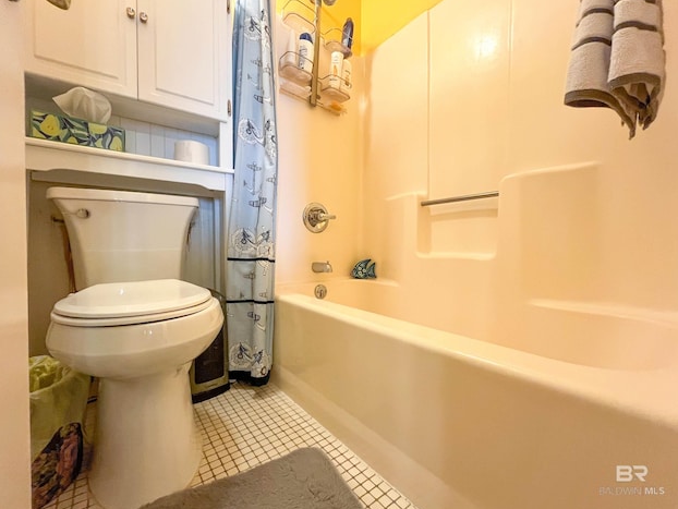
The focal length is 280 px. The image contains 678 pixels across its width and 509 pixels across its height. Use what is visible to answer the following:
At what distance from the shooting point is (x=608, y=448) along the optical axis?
1.31 ft

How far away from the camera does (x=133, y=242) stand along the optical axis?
1.01 m

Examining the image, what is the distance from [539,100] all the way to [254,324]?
56.0 inches

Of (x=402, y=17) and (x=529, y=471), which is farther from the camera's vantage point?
(x=402, y=17)

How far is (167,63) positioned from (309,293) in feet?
3.63

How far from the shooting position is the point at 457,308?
4.11 ft

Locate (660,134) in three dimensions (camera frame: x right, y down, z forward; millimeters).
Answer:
(930, -347, 807)

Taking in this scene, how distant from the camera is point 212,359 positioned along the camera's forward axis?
117 cm

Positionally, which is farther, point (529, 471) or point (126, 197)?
point (126, 197)

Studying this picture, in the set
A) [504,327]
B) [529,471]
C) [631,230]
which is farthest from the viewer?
[504,327]

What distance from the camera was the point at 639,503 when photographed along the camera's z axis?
38 cm

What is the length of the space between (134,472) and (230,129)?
117cm

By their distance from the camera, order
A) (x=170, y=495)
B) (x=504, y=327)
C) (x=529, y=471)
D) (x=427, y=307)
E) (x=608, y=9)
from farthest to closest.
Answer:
(x=427, y=307) → (x=504, y=327) → (x=170, y=495) → (x=608, y=9) → (x=529, y=471)

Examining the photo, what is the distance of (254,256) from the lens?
1.17 meters

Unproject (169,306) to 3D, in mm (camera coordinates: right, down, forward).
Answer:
(-395, 122, 658)

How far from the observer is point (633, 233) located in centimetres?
84

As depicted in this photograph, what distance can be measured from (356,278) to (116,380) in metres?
1.17

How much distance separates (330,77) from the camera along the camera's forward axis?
1490 mm

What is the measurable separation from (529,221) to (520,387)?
77cm

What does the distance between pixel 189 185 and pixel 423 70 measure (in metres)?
1.29

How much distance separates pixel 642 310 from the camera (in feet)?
2.69

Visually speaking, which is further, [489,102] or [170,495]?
[489,102]

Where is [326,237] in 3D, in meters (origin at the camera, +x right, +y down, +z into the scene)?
(-0.07, -0.10, 1.65)
